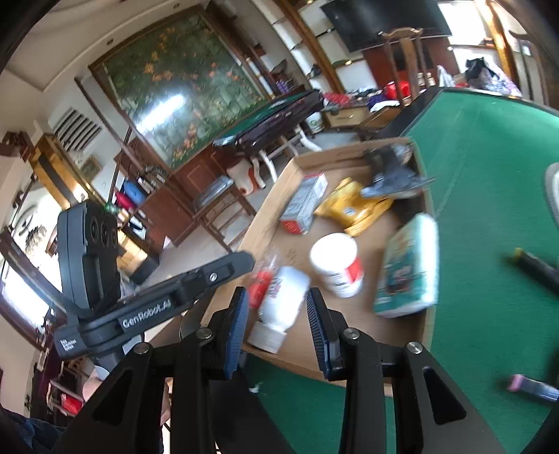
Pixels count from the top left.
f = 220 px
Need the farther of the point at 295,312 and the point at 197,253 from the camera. The point at 197,253
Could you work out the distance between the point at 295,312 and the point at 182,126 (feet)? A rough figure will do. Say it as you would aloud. Ten feet
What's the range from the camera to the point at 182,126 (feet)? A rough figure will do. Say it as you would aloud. Eight feet
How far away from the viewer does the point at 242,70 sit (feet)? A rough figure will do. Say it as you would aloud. Eight feet
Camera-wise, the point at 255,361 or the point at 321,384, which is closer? The point at 321,384
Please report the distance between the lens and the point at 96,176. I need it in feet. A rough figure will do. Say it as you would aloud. Nine feet
